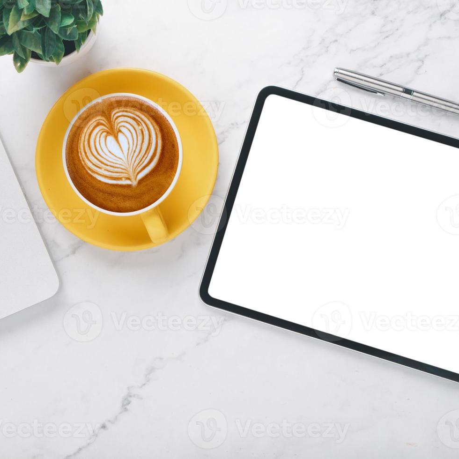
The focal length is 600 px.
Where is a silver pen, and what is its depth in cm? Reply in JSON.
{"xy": [410, 94], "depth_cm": 47.9}
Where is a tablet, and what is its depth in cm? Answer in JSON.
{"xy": [386, 240], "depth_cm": 47.3}
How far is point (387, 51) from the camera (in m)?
0.487
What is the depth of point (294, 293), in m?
0.472
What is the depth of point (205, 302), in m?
0.476
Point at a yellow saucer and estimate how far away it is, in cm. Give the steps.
Position in the image: (184, 188)
Edges: (48, 204), (208, 117)
Size in pixels = √((208 − 48)² + (204 − 117)²) = 182 px
True size ≈ 14.0 cm
Depth = focal length × true size / size in pixels = 600 × 14.0 / 182 = 46.2 cm
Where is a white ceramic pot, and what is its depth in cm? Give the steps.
Position in the image: (71, 55)
Edges: (30, 62), (96, 40)
Size in pixels = √((96 − 30)² + (62 − 40)²) = 70 px
True size ≈ 5.2 cm
Depth = focal length × true size / size in pixels = 600 × 5.2 / 70 = 44.6 cm
